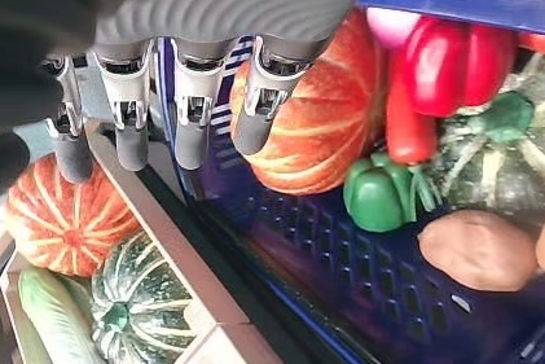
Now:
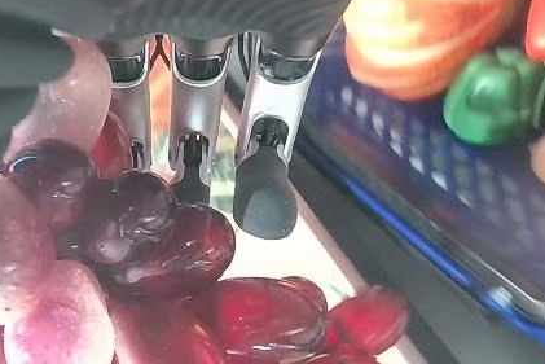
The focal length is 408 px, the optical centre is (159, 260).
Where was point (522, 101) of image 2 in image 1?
[400, 196]
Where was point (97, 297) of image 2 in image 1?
out of view
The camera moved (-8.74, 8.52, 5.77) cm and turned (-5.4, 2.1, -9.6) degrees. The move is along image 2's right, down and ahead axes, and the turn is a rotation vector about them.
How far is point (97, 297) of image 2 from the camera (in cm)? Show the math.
Match in image 1: out of view, so can't triangulate
Depth ~ 8.0 cm
